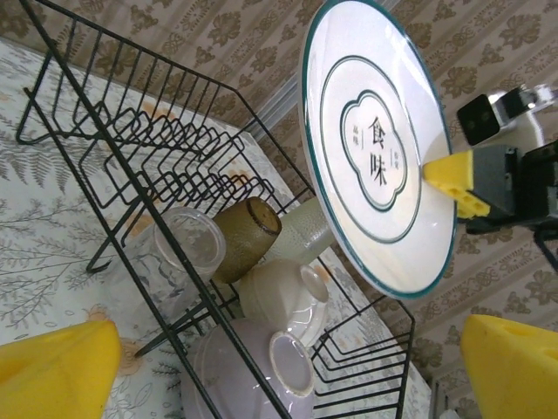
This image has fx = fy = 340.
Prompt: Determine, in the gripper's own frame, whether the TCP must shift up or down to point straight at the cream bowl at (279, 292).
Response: Down

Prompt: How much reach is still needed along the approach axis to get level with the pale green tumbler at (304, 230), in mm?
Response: ~319 millimetres

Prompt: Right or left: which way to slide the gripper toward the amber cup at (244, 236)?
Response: Left

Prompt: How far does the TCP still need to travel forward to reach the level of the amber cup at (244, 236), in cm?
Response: ~22.3 centimetres

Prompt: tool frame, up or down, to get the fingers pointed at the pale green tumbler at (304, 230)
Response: Down

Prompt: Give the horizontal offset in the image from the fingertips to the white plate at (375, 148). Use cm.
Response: Right: 6.3 centimetres

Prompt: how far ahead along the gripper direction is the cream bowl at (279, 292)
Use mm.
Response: ~209 millimetres

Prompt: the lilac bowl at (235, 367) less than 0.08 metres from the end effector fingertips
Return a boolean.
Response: False

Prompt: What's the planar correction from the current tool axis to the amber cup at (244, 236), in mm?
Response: Left: 40 millimetres; down: 99 millimetres

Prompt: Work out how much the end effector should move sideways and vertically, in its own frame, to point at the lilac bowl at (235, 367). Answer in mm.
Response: Left: 35 millimetres; down: 134 millimetres

